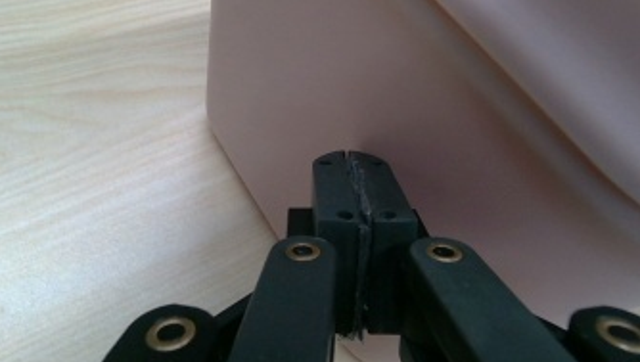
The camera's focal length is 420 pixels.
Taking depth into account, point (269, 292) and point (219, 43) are thirteen centimetres apart.
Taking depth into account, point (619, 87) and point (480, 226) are four centimetres apart.
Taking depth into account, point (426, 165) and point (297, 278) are four centimetres apart.
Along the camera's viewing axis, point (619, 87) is six centimetres out.
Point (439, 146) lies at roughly nine centimetres from the camera.
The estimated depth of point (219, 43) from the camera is sixteen centimetres.
